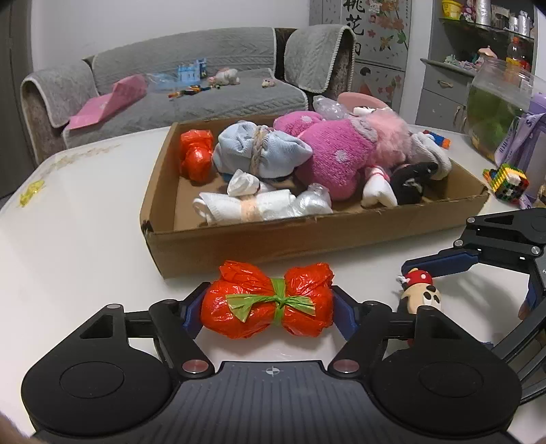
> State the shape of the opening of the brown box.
Roughly rectangular
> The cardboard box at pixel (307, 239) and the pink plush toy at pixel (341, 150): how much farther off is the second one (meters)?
0.04m
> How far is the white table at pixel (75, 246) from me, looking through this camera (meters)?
0.19m
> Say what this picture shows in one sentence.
A black robotic gripper is at a red-orange bundle on a white table, in front of an open brown box full of soft toys and other items, with a grey sofa behind.
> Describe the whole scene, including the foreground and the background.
A black gripper reaches over a white table toward a red-orange bundle with a green tie around its middle. Behind it is an open brown box filled with soft toys and other soft items in pink, white, grey and black. A grey sofa with things scattered on it and some cabinets stand in the background.
